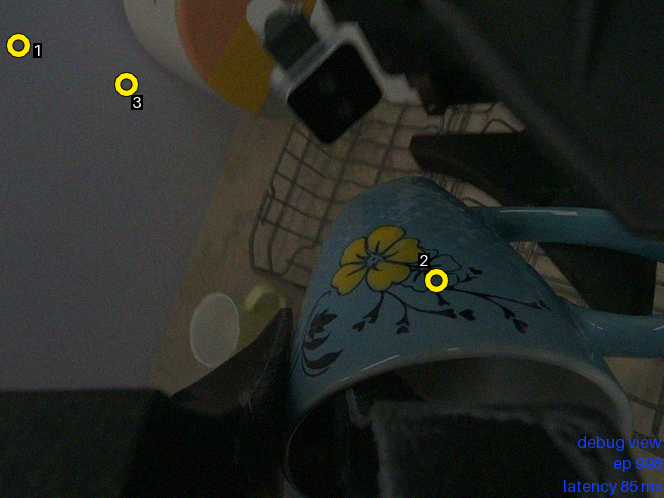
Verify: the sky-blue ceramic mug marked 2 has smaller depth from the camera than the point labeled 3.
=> yep
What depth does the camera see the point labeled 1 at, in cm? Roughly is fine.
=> Close to 46 cm.
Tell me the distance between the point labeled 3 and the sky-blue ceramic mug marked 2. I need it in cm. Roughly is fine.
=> The distance is about 61 cm.
